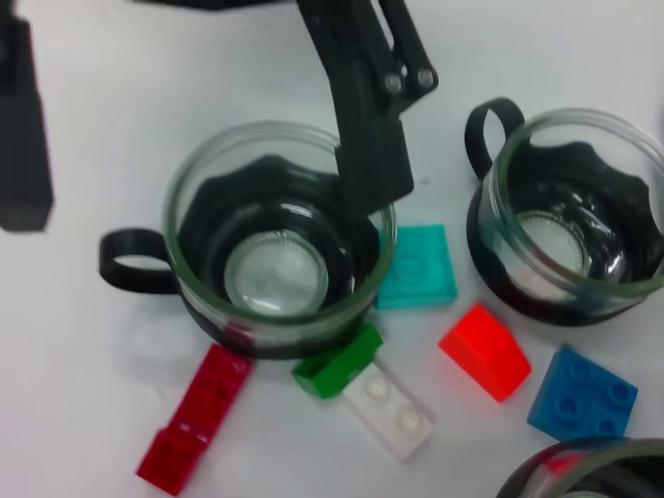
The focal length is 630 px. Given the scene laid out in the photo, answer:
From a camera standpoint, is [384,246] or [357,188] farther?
[384,246]

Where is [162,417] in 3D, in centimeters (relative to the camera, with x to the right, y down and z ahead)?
(-6.1, 5.8, 22.1)

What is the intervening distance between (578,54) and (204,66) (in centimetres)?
18.8

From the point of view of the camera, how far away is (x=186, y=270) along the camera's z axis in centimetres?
19.4

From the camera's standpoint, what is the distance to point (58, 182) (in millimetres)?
254

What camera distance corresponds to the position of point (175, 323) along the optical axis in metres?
0.24

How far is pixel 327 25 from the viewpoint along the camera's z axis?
0.17m

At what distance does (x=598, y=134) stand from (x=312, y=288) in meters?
0.13

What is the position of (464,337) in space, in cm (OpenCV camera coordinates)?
(4.6, 3.1, 23.2)

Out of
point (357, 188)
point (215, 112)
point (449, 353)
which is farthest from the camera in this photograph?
point (215, 112)

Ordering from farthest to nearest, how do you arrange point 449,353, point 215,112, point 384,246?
point 215,112 → point 449,353 → point 384,246

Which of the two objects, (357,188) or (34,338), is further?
(34,338)

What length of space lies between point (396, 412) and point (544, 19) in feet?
0.74

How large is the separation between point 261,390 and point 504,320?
0.331 feet

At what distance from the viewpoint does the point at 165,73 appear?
0.930 feet

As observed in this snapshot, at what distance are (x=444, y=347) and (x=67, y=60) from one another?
20.3cm

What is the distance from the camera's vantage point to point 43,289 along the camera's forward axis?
0.23m

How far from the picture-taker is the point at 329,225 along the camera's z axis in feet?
0.79

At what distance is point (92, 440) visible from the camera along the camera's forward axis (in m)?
0.21

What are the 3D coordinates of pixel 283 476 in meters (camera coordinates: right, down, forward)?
(-0.019, 0.077, 0.218)

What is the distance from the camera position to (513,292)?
9.40 inches

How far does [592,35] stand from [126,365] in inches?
11.03

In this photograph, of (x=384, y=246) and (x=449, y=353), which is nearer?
(x=384, y=246)
